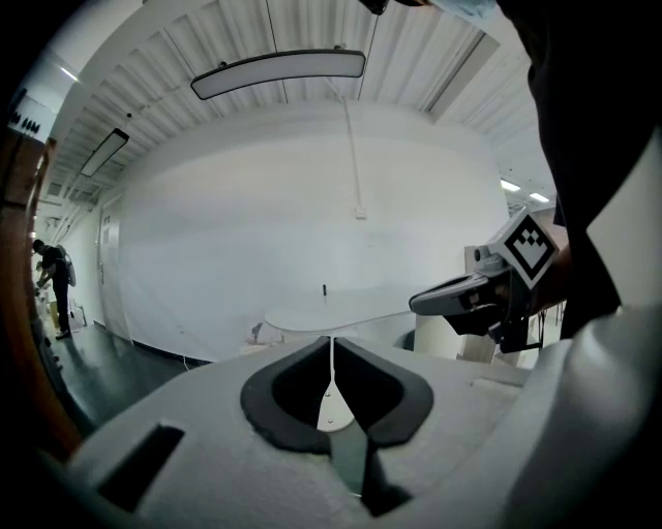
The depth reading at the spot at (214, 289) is one hundred thirteen centimetres.
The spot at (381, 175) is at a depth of one hundred eighteen centimetres.
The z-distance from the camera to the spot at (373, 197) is one hundred eighteen centimetres.
